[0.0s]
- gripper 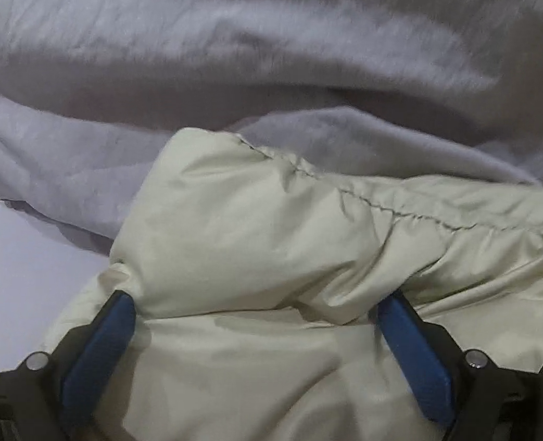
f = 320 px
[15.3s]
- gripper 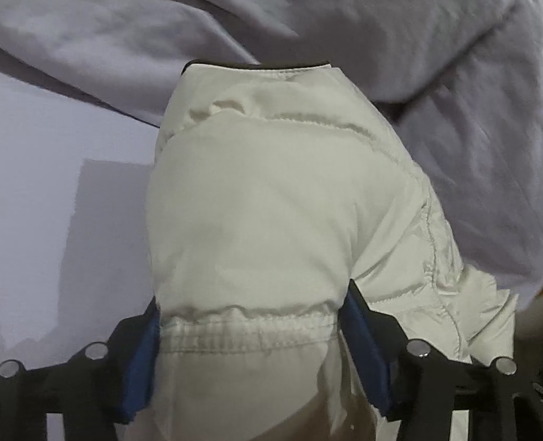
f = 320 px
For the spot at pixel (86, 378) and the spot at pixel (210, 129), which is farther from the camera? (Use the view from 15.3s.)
The spot at pixel (210, 129)
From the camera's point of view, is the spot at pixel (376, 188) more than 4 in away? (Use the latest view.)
Yes
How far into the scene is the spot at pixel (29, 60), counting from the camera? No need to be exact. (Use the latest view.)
7 in
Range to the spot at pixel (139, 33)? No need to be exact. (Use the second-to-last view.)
4 in
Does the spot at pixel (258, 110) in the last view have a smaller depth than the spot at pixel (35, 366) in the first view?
No
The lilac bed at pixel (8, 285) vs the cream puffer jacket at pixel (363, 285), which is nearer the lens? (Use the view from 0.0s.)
The cream puffer jacket
